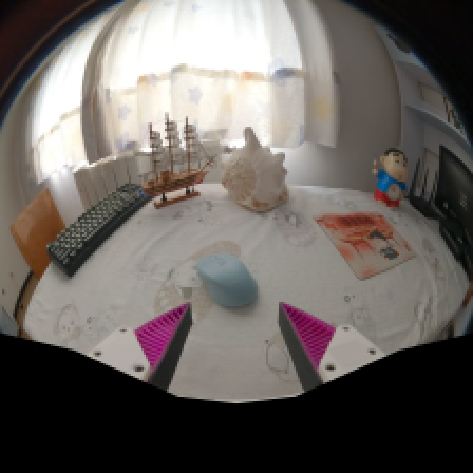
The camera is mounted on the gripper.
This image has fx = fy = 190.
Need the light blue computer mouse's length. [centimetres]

8.2 centimetres.

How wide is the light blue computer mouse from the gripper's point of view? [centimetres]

5.7 centimetres.

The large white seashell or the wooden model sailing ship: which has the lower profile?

The large white seashell.

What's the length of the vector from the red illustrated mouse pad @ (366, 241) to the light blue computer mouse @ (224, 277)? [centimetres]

32.8 centimetres.

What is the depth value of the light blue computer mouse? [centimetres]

23.1 centimetres.

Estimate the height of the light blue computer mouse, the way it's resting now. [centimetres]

3.8 centimetres.

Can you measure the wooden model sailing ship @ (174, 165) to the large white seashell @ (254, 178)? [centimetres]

20.7 centimetres.

